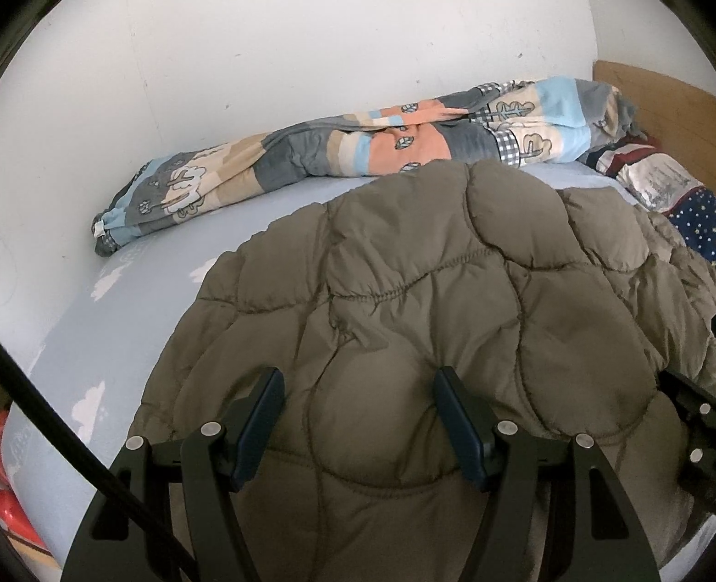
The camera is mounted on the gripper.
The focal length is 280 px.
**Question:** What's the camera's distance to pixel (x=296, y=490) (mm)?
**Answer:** 86

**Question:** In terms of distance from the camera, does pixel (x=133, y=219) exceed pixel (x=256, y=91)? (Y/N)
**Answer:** N

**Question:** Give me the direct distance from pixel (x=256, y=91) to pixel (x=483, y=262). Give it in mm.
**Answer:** 1098

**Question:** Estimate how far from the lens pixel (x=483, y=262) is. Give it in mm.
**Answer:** 131

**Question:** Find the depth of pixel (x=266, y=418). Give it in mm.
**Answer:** 89

